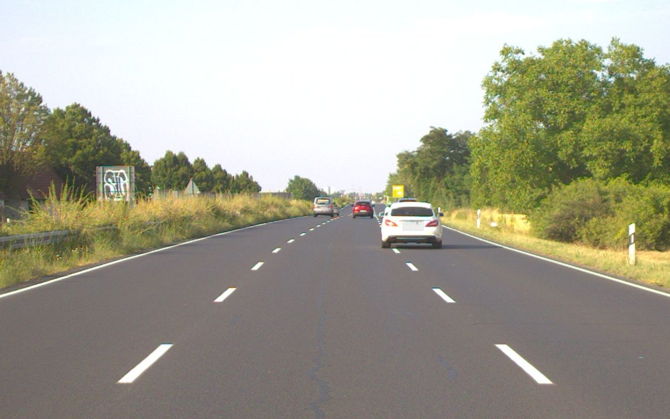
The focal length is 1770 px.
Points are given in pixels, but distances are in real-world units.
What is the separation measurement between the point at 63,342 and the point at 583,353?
17.6 feet

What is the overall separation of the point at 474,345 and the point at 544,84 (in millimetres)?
61879

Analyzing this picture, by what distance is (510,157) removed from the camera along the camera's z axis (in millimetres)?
78061

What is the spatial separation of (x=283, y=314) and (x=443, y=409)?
10.7m

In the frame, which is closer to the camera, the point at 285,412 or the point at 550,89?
the point at 285,412

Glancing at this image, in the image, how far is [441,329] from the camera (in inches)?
824

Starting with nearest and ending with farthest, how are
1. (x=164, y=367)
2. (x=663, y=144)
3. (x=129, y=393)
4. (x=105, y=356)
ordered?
(x=129, y=393) < (x=164, y=367) < (x=105, y=356) < (x=663, y=144)

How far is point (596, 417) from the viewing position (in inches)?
501

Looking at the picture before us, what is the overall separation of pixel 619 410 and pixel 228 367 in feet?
14.7

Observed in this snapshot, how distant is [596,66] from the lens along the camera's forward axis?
78.6m

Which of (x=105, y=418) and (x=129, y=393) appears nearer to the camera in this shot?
(x=105, y=418)

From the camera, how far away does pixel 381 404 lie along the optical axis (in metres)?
13.3

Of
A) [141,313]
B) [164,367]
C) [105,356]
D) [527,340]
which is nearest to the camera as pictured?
[164,367]

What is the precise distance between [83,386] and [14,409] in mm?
1489

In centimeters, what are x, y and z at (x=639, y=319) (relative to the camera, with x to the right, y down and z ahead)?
(398, 143, 2302)

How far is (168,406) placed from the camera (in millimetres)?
13239

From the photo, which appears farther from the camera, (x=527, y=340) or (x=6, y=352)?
(x=527, y=340)

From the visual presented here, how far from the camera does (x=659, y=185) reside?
6995cm

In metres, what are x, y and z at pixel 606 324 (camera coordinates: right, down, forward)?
(3.38, 1.43, 21.98)

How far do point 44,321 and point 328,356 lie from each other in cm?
614

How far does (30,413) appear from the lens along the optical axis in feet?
41.6

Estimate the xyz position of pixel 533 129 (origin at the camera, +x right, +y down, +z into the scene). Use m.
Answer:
(8.73, -3.48, 77.56)

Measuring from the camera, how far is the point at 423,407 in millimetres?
13117
